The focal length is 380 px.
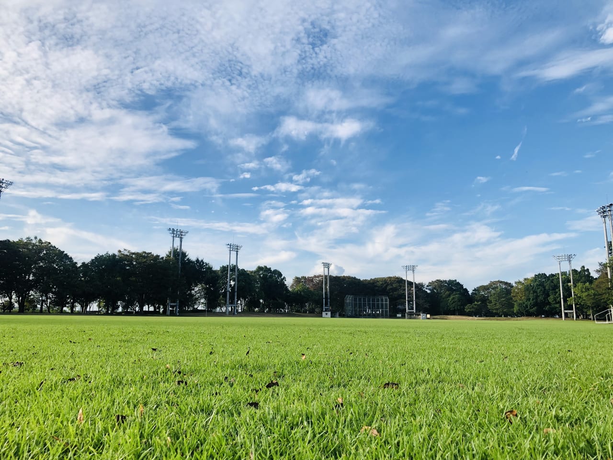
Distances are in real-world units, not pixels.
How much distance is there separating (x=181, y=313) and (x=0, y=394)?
73239 mm

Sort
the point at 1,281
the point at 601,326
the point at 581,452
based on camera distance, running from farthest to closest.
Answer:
the point at 1,281 > the point at 601,326 > the point at 581,452

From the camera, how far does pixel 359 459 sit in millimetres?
1893

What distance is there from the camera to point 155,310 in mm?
75562

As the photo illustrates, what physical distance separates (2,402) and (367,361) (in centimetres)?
396

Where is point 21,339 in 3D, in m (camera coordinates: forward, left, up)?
(8.10, 6.07, -2.34)

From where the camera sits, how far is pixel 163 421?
2422mm

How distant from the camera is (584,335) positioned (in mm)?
13883

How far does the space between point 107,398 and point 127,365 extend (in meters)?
1.78

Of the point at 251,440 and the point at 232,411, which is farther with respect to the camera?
the point at 232,411

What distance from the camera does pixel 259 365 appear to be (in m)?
4.81

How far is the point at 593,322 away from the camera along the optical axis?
147 feet

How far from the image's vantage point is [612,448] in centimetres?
209

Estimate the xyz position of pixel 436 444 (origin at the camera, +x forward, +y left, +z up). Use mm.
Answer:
(2107, -721, -1191)

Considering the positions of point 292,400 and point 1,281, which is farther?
point 1,281

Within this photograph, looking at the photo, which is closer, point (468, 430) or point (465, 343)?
point (468, 430)

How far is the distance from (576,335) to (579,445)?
14416 millimetres

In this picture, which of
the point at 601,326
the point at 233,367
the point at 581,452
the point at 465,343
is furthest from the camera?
the point at 601,326

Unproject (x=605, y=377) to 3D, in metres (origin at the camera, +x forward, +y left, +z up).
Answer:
(4.16, -3.27, -1.61)

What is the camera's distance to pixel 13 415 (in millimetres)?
2580

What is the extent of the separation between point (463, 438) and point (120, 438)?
1.95m

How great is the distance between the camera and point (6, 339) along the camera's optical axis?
27.5 feet

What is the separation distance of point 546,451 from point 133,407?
264 centimetres
